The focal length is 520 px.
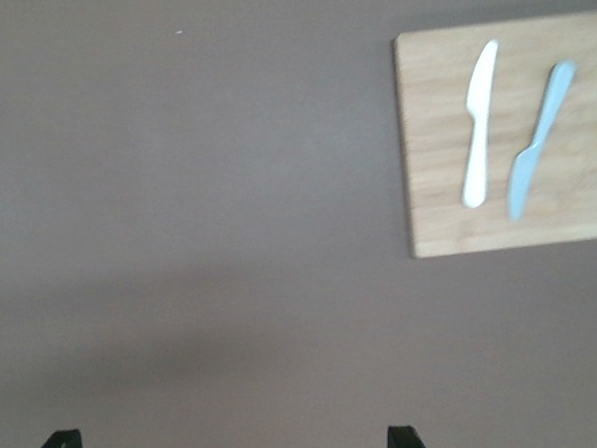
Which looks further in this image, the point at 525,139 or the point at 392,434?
the point at 525,139

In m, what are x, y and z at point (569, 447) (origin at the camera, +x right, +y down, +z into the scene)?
(0.317, 0.262, 0.605)

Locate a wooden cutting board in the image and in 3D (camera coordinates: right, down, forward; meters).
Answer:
(548, 212), at (0.274, -0.012, 0.580)

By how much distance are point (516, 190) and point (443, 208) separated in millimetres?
82

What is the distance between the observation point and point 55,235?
1.815 ft

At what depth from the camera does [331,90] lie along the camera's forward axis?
567mm

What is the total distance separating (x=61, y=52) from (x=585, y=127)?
57.0 cm

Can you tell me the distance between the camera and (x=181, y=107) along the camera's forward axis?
1.826 ft

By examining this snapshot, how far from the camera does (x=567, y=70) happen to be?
0.571m

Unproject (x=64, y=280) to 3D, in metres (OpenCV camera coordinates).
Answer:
(-0.260, 0.063, 0.556)

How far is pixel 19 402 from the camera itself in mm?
558

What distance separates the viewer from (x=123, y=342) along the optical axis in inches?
22.20

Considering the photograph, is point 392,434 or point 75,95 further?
point 75,95

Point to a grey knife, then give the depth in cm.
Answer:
(537, 140), 57.4 cm

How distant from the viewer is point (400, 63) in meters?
0.559

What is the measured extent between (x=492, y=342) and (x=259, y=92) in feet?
1.255

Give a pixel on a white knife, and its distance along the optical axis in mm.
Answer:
(480, 126), 568 mm

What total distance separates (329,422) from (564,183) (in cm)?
37.2

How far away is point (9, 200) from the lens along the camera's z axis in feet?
1.799
